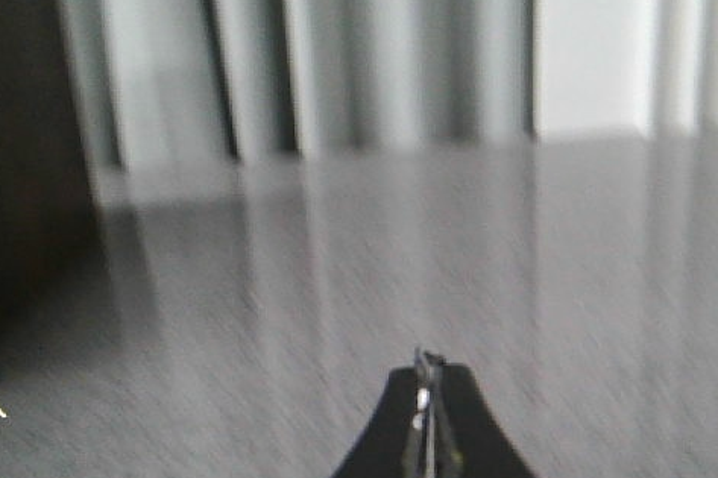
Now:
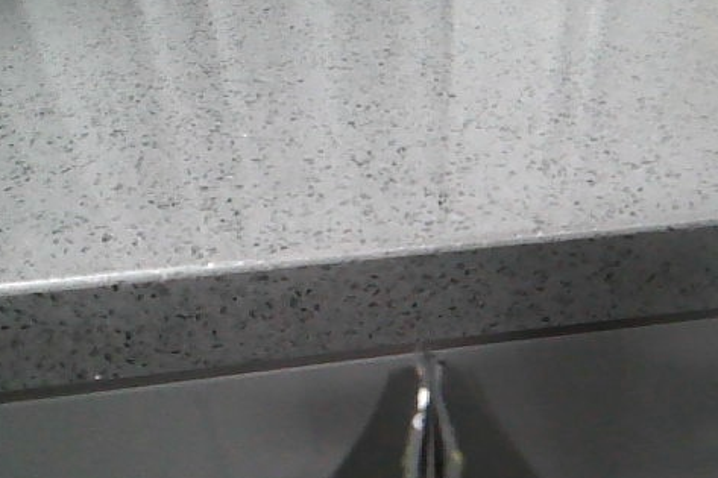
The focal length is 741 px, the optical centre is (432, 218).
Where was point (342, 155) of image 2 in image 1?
hidden
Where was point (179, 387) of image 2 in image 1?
out of view
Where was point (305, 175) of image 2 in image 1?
out of view
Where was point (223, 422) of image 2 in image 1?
out of view
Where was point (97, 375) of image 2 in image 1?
out of view
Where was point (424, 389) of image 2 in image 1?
on the gripper
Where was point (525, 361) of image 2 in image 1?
out of view
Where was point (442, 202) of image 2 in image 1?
out of view
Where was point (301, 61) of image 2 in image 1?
hidden
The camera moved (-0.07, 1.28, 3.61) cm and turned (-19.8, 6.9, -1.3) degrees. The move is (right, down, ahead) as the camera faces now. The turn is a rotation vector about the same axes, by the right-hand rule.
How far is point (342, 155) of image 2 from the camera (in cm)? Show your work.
In image 1: hidden, so can't triangulate
Estimated depth ≈ 25.5 cm
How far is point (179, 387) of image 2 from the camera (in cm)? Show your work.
In image 1: out of view, so can't triangulate
Estimated depth ≈ 22.8 cm
